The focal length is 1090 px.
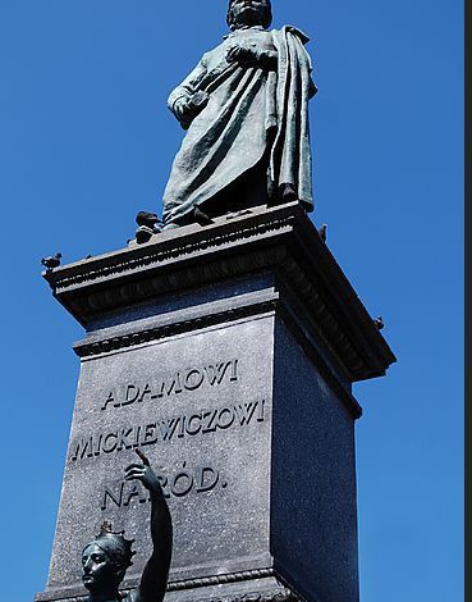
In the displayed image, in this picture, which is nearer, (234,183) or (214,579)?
(214,579)

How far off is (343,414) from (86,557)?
10.2 ft

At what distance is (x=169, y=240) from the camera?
346 inches

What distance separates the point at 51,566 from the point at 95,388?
144 cm

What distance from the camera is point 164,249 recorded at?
28.9ft

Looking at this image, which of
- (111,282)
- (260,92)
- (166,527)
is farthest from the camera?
(260,92)

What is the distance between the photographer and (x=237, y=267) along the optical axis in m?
8.51

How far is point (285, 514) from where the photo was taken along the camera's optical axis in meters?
7.48

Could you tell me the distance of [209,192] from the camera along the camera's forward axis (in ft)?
32.1

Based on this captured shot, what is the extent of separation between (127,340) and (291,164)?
2.28 metres

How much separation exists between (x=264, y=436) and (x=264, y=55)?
14.9ft

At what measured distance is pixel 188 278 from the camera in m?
8.68

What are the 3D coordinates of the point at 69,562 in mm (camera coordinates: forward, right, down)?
(7728, -1167, 1835)

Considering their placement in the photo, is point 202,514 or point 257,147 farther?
point 257,147

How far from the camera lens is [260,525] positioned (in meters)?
7.18

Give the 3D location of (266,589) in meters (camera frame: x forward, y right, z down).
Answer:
(6.64, 0.19, 1.74)

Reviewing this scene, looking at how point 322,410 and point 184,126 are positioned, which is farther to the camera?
point 184,126

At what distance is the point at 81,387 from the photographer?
870cm

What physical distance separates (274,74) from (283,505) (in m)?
4.73

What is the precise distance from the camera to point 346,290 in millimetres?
9035

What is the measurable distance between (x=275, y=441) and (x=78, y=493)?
158 cm

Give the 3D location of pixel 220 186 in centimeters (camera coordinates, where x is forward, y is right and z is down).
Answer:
(977, -14, -103)

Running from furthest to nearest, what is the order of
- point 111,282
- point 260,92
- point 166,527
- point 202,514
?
1. point 260,92
2. point 111,282
3. point 202,514
4. point 166,527
